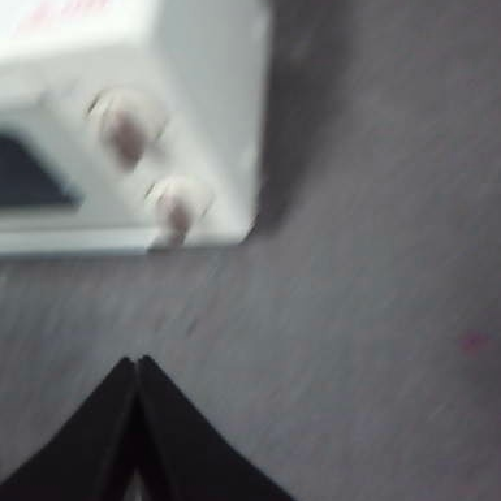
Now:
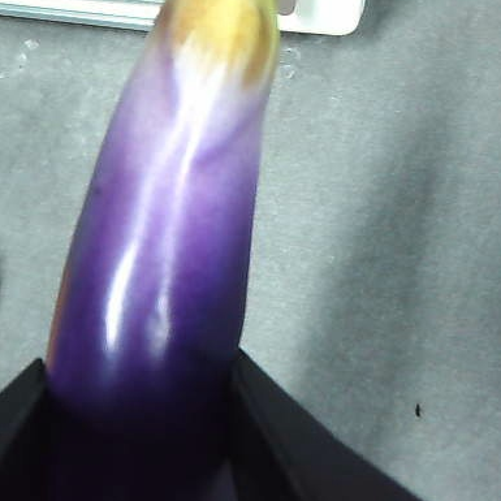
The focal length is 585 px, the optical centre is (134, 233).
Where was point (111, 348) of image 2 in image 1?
out of view
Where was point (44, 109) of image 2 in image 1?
[21, 328]
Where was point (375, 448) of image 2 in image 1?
out of view
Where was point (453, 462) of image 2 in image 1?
out of view
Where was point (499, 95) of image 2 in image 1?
[387, 265]
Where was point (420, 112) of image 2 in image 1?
[326, 288]
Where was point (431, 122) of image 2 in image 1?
[336, 297]
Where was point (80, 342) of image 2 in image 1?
moved
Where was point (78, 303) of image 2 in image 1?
moved
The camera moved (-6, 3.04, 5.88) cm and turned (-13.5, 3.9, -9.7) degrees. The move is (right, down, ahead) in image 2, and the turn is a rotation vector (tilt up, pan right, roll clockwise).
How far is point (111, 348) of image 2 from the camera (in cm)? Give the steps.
In image 1: out of view, so can't triangulate
Depth by eye ≈ 9.5 cm
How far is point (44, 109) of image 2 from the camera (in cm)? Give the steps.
In image 1: (21, 328)
Lens distortion: small
Without the rotation = (21, 328) rotated by (13.5, -3.9, 9.7) degrees = (-23, 166)
Parallax in x = -23 - 44 = -67 px
Pixels from centre = -23 - 134 = -157 px
Depth = (focal length * move right - pixels from centre * move ahead) / parallax = (585 * (-6) - (-157) * 5.88) / (-67) = (-3510 - (-923.16)) / (-67) = -2586.84 / (-67) = 38.6 cm
